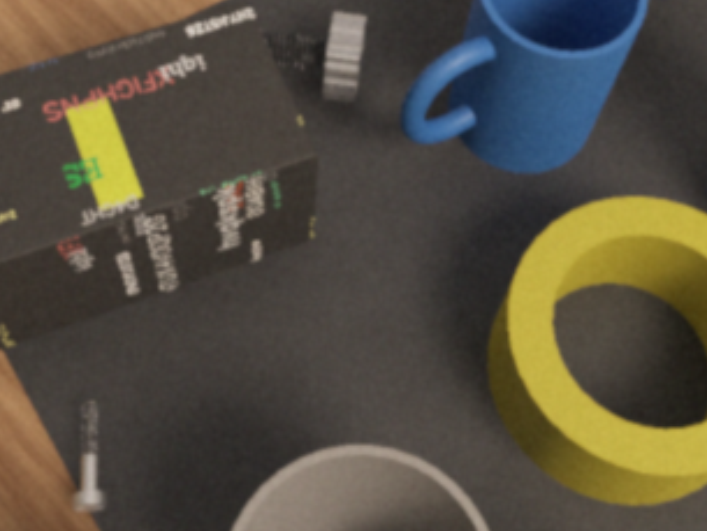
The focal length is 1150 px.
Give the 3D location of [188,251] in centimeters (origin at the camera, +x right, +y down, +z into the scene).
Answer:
(-6.4, -0.5, 44.6)

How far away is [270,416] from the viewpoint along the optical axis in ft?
1.487

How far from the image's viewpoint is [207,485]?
0.441 m

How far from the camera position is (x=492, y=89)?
0.456 meters

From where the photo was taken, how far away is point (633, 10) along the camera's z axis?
44.0 cm

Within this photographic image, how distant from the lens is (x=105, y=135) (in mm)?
415

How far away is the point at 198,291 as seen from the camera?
472mm

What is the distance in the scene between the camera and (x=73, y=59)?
42.7cm

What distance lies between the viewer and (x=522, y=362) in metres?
0.417

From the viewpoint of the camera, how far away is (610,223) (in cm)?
44.1
